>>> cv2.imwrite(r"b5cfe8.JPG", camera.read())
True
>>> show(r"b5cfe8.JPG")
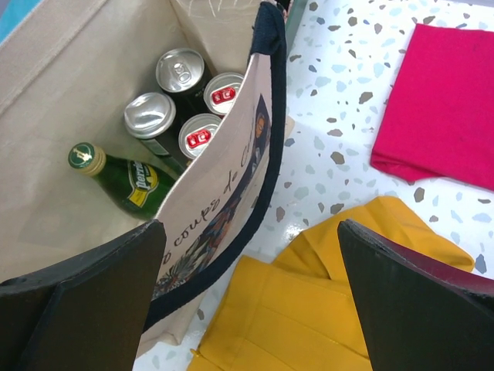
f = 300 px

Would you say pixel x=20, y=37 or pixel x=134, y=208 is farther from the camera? pixel x=134, y=208
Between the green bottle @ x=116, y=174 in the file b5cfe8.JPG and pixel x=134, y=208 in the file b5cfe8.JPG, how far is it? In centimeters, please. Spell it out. five centimetres
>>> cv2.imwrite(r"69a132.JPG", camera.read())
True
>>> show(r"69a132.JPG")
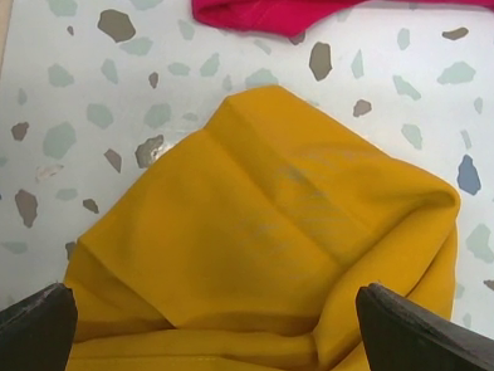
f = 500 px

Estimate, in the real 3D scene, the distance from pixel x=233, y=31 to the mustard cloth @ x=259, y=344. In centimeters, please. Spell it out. seventeen centimetres
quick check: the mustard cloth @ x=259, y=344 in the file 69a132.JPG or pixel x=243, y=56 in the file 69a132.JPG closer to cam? the mustard cloth @ x=259, y=344 in the file 69a132.JPG
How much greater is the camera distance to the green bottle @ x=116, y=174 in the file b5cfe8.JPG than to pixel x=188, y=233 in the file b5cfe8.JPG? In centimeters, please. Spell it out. nine centimetres
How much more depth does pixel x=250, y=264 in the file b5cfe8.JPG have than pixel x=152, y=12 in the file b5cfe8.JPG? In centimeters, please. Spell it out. seven centimetres
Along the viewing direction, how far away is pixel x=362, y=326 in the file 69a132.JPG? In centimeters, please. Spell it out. fifteen centimetres
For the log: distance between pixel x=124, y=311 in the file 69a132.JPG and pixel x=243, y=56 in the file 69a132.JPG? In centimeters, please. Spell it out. fifteen centimetres
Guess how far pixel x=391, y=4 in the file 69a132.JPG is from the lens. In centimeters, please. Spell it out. twenty-eight centimetres
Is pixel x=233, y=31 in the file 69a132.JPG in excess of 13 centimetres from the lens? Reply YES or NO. YES
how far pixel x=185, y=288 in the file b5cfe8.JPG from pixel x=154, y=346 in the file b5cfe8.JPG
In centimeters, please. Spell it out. twenty-three centimetres
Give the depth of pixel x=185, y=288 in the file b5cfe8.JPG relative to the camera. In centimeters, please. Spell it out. twenty-one centimetres
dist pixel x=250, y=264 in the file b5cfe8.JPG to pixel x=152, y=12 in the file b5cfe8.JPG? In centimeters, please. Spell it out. twenty-eight centimetres
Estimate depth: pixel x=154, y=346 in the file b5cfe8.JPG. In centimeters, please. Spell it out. thirty-eight centimetres
